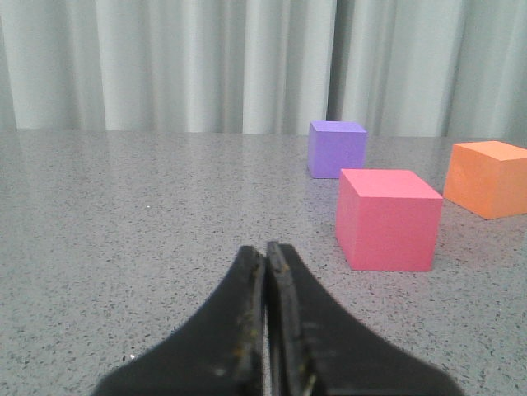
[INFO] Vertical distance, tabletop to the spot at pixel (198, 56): 12.4cm
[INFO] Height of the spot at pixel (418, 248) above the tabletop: 2.0cm
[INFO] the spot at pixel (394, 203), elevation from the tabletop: 5.6cm
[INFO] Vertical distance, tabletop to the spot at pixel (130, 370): 12.1cm
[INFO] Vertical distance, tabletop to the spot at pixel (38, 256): 0.0cm
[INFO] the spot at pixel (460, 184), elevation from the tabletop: 2.2cm
